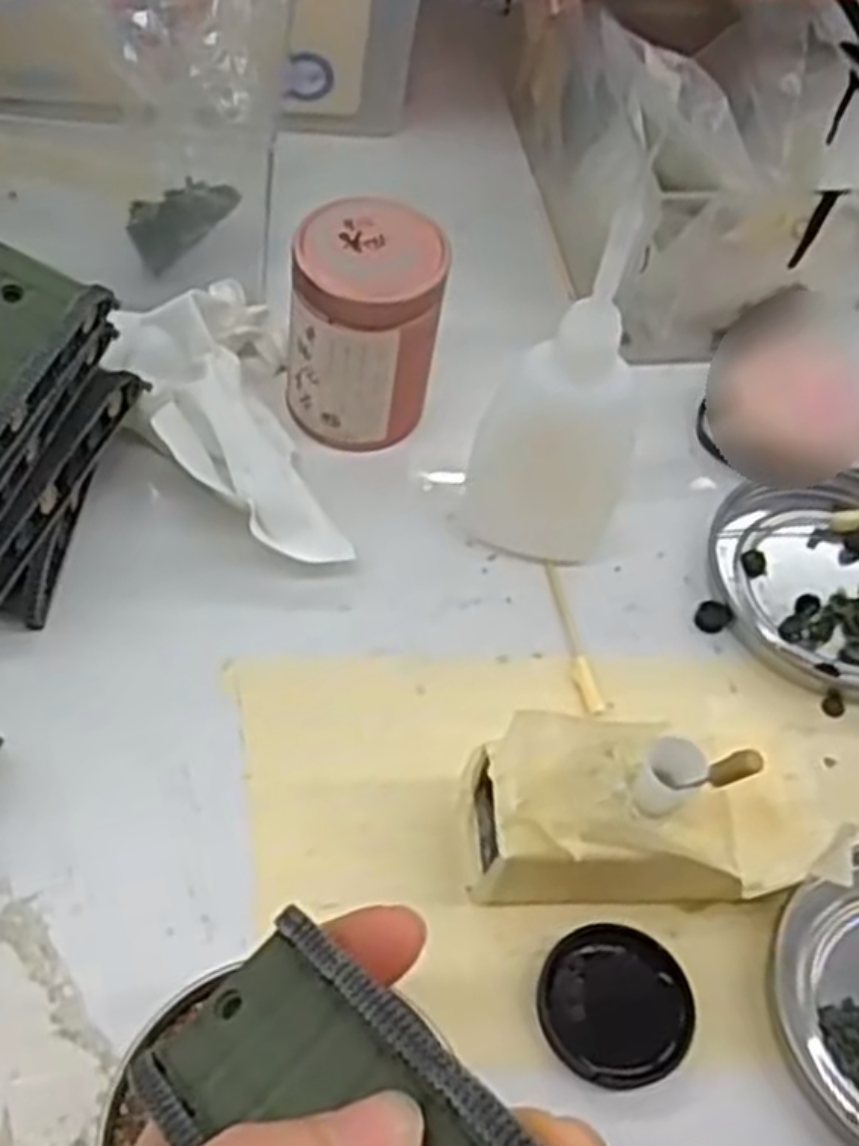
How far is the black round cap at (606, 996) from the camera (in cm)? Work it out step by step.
Endpoints: (613, 923), (613, 1090)
Physical size ≈ 3.9 cm
Size in pixels = 1090 − 923 = 167 px
Focal length ≈ 1160 px
Distance from the camera = focal length × physical size / size in pixels = 1160 × 3.9 / 167 = 27.1 cm
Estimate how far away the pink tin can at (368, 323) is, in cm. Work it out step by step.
Endpoints: (374, 197), (360, 452)
Physical size ≈ 7.7 cm
Size in pixels = √((374 − 360)² + (452 − 197)²) = 255 px
Distance from the camera = focal length × physical size / size in pixels = 1160 × 7.7 / 255 = 35.0 cm
